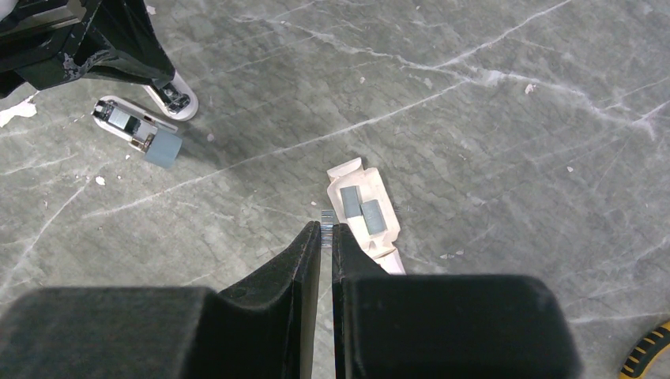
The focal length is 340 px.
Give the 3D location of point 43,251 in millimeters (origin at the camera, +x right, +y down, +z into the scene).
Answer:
(-239, 51, 272)

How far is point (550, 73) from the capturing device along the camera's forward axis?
287 millimetres

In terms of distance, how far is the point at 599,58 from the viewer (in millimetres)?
288

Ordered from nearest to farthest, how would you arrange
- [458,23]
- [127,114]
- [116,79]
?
[116,79] < [127,114] < [458,23]

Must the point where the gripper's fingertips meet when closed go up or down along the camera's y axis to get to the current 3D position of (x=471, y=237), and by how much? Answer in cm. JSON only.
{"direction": "down", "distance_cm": 2.3}

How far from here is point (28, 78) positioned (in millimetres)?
140

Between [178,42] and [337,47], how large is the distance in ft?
0.420

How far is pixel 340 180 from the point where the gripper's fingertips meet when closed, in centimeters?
13.0

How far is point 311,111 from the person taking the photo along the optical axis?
0.915 ft

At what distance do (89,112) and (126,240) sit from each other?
0.107 metres

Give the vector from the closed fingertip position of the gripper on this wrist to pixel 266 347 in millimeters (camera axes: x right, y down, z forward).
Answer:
(-6, 6, -96)

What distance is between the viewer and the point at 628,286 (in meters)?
0.295

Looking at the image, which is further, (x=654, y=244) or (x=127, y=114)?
(x=654, y=244)

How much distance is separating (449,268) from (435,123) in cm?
12.1

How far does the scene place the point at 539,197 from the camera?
28.9 centimetres

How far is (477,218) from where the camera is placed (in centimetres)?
28.7

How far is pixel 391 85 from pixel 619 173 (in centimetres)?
21.1

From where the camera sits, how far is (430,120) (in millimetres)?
283

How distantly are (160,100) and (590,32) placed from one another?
14.06 inches

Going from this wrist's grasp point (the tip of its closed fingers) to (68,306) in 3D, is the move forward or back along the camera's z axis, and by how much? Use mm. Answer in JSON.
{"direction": "back", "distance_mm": 117}

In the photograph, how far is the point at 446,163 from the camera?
0.285 metres

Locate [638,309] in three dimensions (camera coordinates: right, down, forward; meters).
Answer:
(0.259, 0.106, 0.295)

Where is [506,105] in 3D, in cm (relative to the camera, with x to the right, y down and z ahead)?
(13.9, -6.9, 28.6)

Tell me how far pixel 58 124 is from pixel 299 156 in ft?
0.633

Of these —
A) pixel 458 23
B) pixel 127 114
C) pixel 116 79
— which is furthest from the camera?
pixel 458 23

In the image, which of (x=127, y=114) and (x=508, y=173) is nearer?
(x=127, y=114)
